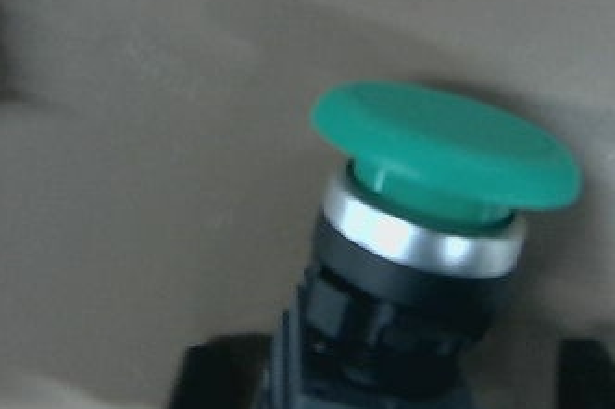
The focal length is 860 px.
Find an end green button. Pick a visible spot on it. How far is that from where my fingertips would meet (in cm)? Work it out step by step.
Where the fingertips would meet: pixel (390, 387), depth ≈ 16.0 cm
End green button: pixel (456, 163), depth ≈ 11.5 cm
Ahead = object depth - fingertip depth = 11.5 - 16.0 = -4.5 cm
Right of the fingertips ≈ 0.5 cm
Down from the fingertips ≈ -4.6 cm
Total distance = √(ahead² + right² + down²) = √((-4.5)² + 0.5² + (-4.6)²) = 6.5 cm
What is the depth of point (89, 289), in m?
0.148
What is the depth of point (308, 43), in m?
0.145
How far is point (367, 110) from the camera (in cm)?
12.2
